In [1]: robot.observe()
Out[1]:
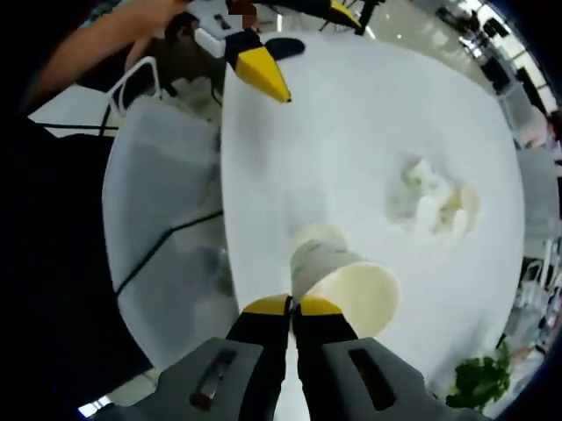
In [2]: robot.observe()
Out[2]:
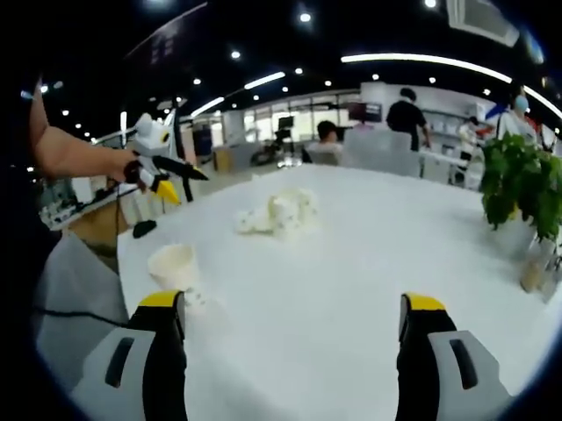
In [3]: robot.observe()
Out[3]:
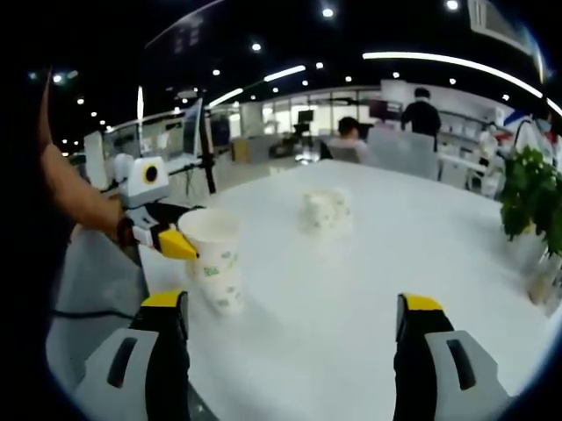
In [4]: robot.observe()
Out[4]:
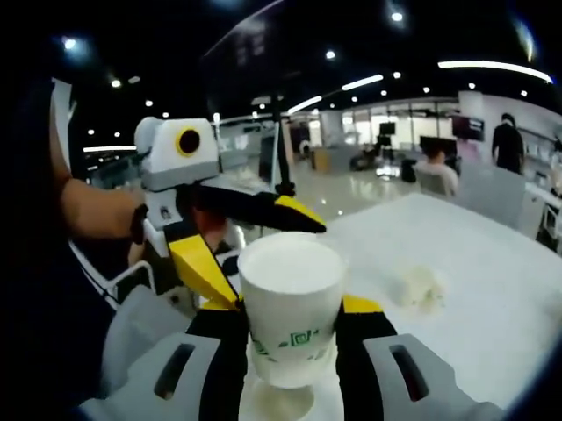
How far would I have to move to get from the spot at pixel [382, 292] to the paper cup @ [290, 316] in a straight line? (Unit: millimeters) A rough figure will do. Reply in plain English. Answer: Estimated: 397 mm.
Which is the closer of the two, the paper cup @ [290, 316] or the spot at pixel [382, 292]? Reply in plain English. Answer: Looks like the paper cup @ [290, 316].
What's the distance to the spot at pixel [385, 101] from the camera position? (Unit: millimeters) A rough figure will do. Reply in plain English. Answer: 4632 mm.
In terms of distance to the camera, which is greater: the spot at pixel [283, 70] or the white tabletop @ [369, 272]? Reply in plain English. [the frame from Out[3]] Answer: That's the spot at pixel [283, 70].
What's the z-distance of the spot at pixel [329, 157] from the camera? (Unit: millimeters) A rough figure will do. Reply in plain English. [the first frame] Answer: Approximately 291 mm.
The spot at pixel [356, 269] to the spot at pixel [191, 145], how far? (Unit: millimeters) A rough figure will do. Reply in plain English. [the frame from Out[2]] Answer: It comes to 6456 mm.
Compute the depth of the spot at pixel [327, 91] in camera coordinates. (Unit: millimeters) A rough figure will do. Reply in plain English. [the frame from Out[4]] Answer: Maybe 4627 mm.
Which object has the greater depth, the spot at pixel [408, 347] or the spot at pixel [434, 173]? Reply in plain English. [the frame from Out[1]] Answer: Probably the spot at pixel [408, 347].
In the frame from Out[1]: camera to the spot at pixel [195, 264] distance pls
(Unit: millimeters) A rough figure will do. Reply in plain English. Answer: The depth is 263 mm.
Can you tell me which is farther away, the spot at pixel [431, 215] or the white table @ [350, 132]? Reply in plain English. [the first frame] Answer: The more distant is the white table @ [350, 132].
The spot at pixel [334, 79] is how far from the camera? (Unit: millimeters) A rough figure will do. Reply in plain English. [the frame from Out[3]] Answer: It's about 4726 mm away.
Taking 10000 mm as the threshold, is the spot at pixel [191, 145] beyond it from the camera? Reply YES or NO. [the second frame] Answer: NO.
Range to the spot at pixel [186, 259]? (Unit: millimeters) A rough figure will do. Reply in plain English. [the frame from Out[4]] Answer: Estimated at 105 mm.
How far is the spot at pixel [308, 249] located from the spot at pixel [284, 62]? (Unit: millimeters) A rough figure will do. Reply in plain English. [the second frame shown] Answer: Roughly 4445 mm in a straight line.
